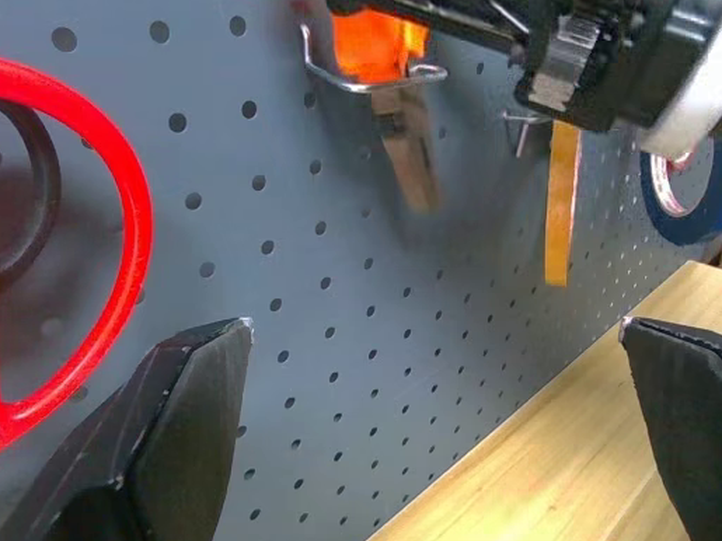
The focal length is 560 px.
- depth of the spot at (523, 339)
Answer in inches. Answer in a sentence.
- The camera sees the spot at (523, 339) at a depth of 14.7 in.
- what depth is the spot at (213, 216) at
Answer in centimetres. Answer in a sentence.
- From the lens, the spot at (213, 216) is about 18.4 cm away.
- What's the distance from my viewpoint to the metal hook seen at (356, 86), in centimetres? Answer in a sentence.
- The metal hook seen at (356, 86) appears at a camera distance of 17.4 cm.
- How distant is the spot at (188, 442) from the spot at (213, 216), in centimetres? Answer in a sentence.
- The segment joining the spot at (213, 216) and the spot at (188, 442) has a length of 11.9 cm.
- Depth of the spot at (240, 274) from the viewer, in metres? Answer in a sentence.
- From where the picture was taken, the spot at (240, 274) is about 0.199 m away.
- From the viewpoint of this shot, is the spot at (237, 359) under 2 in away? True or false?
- False
